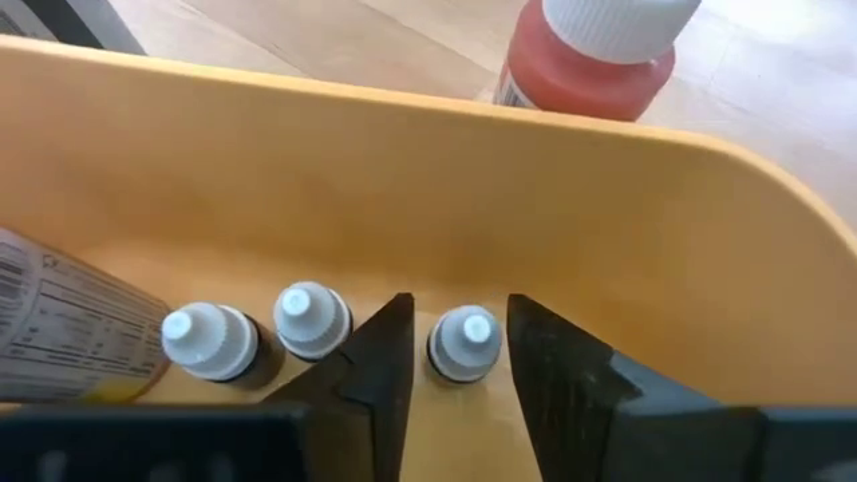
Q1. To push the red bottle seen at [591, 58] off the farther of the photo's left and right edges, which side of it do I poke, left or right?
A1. right

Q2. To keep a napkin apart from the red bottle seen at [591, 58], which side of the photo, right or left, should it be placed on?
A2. left

